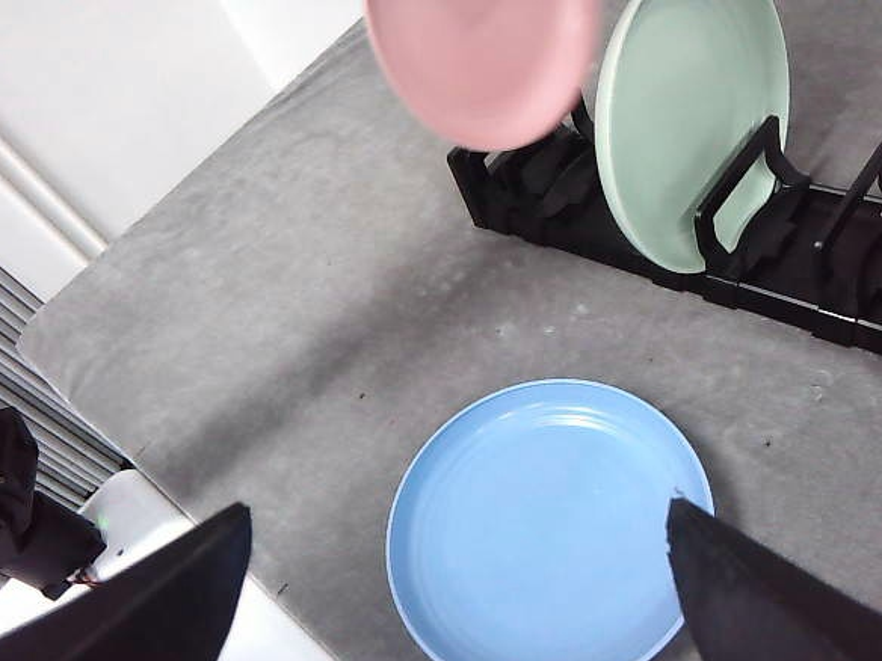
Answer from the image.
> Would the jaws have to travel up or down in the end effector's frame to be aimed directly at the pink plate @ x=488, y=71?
Up.
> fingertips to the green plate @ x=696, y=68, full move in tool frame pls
0.158 meters right, then 0.088 meters up, then 0.391 meters forward.
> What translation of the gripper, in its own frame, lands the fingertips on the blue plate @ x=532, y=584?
0.043 meters right, then 0.199 meters down, then 0.225 meters forward.
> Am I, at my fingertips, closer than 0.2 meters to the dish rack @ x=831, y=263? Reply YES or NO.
NO.
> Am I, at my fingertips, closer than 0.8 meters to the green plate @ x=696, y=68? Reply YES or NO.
YES.
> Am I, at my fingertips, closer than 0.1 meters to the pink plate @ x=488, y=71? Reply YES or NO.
NO.
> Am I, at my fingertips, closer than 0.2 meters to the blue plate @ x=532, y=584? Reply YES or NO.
NO.
